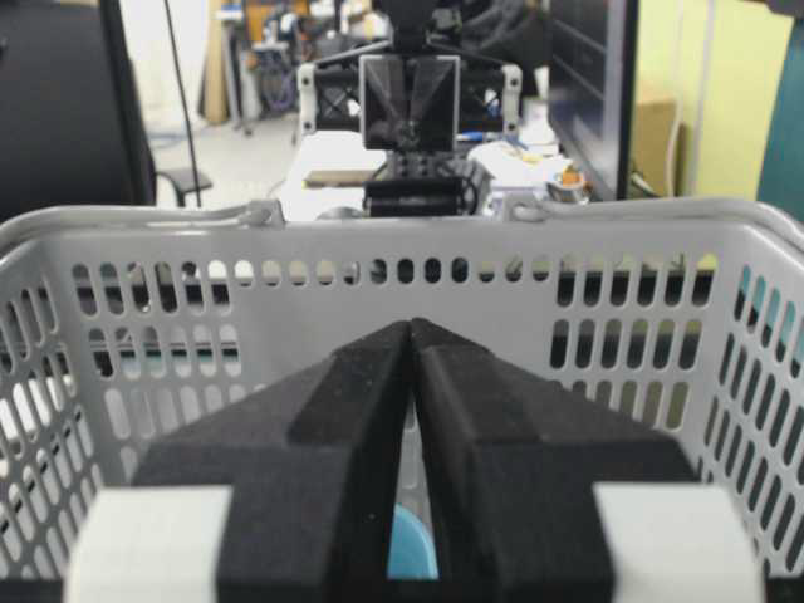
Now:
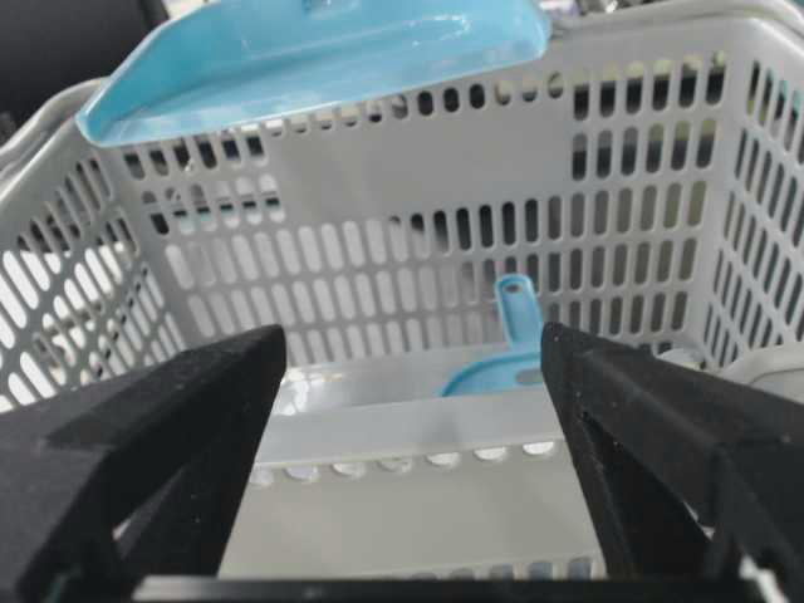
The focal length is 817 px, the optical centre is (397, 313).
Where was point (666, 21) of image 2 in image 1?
[658, 218]
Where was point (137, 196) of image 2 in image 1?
[84, 332]
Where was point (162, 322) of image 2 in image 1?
[87, 473]
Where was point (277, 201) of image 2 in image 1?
[235, 352]
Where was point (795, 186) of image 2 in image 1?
[788, 400]
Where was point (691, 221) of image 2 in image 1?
[670, 423]
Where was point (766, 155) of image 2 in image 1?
[755, 363]
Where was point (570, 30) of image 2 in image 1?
[558, 216]
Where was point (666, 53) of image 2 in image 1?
[652, 249]
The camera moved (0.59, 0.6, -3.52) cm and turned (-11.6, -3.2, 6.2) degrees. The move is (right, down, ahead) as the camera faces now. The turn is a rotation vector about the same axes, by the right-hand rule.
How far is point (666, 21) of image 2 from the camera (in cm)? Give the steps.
In image 1: (658, 218)
Lens distortion: small
With the camera's turn undone = (658, 218) rotated by (11.6, 3.2, -6.2) degrees = (702, 7)
Disparity in x = 702 − 666 = 36 px
Pixels from centre = 702 − 397 = 305 px
Depth = (focal length × move right − pixels from centre × move ahead) ÷ disparity = (817 × 0.59 − 305 × (-3.52)) ÷ 36 = (482.03 − (-1073.6)) ÷ 36 = 1555.63 ÷ 36 = 43.2 cm
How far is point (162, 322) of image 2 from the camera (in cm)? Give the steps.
In image 1: (87, 473)
Lens distortion: small
With the camera's turn undone = (87, 473) rotated by (11.6, 3.2, -6.2) degrees = (154, 333)
Disparity in y = 333 − 322 = 11 px
Pixels from centre = 333 − 313 = 20 px
Depth = (focal length × move down − pixels from centre × move ahead) ÷ disparity = (817 × 0.6 − 20 × (-3.52)) ÷ 11 = (490.2 − (-70.4)) ÷ 11 = 560.6 ÷ 11 = 51.0 cm
